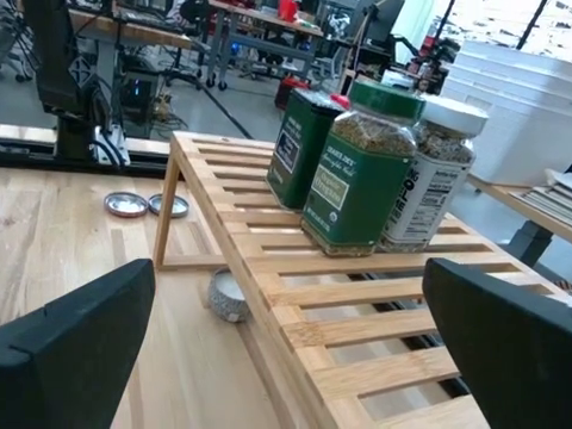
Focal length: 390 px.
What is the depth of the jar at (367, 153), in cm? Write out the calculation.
Real size ~ 10.6 cm
Edges: (327, 254), (393, 89)
Size in pixels = sqrt((393 - 327)**2 + (254 - 89)**2) = 178 px
Distance from the camera = focal length * real size / size in pixels = 390 * 10.6 / 178 = 23.2 cm
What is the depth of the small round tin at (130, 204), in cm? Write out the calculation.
Real size ~ 5.8 cm
Edges: (105, 204), (147, 204)
Size in pixels = 147 - 105 = 42 px
Distance from the camera = focal length * real size / size in pixels = 390 * 5.8 / 42 = 53.9 cm
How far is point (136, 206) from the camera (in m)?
0.569
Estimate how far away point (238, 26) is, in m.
4.590
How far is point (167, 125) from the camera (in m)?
3.101
